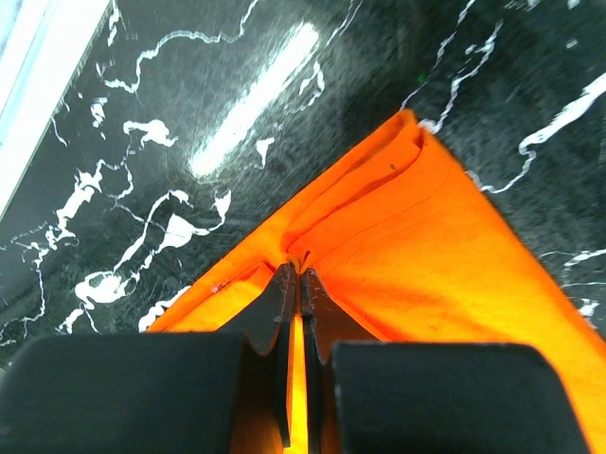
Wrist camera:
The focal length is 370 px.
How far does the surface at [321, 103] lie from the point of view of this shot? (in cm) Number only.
14.1
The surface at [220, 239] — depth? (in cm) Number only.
17.7
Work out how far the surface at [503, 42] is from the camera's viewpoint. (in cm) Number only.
12.2
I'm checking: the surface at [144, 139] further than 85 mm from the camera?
Yes.
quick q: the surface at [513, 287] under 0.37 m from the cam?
Yes.
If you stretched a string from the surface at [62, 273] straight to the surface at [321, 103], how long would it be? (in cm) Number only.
17.2
